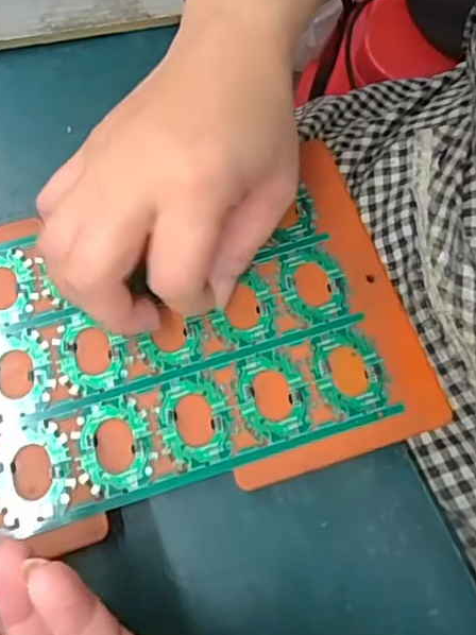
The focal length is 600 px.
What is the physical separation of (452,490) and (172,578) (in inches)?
5.89

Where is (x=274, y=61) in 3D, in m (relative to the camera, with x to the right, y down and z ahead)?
(0.015, -0.105, 0.229)

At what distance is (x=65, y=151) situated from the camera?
299 millimetres

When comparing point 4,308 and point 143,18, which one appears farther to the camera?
point 143,18

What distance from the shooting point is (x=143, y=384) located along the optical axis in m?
0.26

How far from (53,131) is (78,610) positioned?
0.22 m

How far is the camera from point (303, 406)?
26.7 centimetres

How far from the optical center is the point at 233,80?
0.22m

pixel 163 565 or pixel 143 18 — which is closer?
pixel 163 565

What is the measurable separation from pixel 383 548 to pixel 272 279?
0.11 meters

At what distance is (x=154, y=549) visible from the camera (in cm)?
26.8

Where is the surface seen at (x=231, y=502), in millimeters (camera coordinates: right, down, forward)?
(-5, 72, 274)

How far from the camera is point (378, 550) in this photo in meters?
0.27

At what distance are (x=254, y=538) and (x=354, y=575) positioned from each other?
4.0 centimetres

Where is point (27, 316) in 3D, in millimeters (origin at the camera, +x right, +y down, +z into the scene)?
(-95, -2, 263)

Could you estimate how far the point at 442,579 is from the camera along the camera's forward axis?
274 millimetres

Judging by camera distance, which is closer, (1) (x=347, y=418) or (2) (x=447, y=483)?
(1) (x=347, y=418)

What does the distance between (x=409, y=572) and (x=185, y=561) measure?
0.287 feet

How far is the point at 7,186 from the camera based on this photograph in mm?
291

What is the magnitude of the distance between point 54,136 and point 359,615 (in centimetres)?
25.1

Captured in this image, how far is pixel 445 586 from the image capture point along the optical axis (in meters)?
0.27
